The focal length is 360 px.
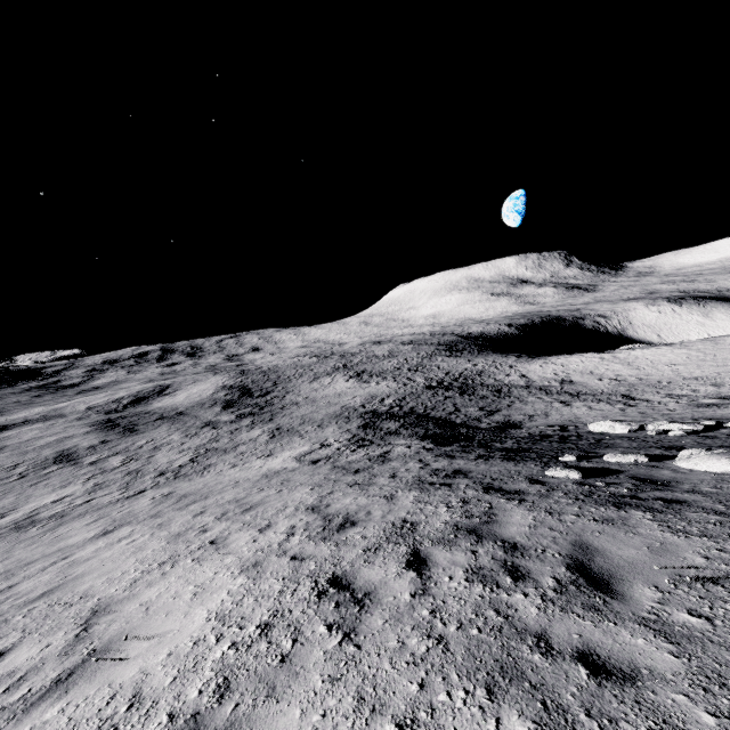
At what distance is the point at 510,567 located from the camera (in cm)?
429

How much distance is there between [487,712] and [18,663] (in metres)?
5.84

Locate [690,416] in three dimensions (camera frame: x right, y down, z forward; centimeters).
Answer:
(1543, 246, 1730)

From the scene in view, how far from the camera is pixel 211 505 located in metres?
11.5

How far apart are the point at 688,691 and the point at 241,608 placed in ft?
14.1

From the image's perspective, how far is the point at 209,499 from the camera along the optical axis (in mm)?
12883

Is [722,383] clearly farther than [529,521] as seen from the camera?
Yes

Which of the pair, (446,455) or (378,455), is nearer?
(446,455)

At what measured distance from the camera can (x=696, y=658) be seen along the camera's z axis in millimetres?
2646

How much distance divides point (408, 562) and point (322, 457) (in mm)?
13514

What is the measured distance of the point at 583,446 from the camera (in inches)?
475

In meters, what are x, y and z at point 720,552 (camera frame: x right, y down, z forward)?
(3.83, 2.02, 3.94)

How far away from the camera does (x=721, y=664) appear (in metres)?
2.57

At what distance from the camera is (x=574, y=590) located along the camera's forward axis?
367 cm

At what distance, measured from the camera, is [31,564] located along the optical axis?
9.66 meters

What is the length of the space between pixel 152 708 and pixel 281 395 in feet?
165

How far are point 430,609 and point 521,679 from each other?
114 centimetres

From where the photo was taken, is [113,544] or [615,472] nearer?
[615,472]

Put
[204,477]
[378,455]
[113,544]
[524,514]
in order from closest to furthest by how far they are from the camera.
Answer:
[524,514], [113,544], [378,455], [204,477]

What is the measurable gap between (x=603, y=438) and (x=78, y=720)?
15508 millimetres

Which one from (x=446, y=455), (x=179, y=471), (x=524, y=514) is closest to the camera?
(x=524, y=514)

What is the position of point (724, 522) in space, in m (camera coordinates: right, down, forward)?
(4.50, 1.98, 4.57)

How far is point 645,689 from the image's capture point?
97.1 inches
